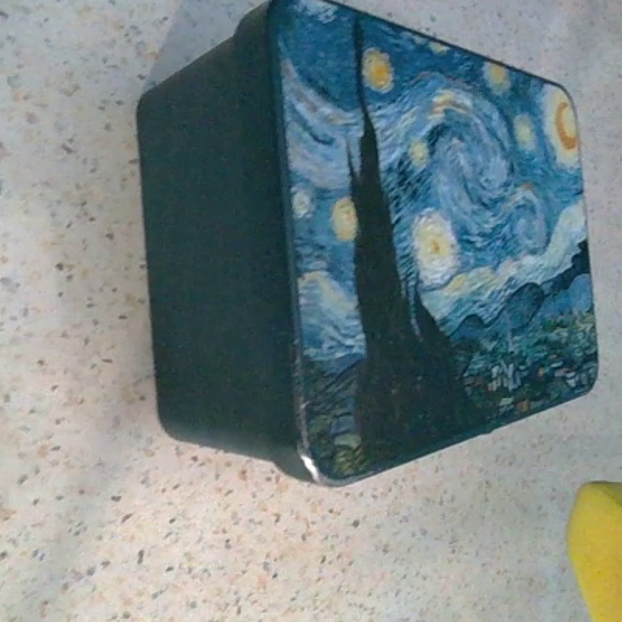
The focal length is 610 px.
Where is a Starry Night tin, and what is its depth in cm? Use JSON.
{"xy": [363, 184], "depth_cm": 16.6}
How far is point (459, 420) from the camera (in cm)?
18.6
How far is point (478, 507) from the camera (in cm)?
32.1
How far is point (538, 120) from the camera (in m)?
0.233
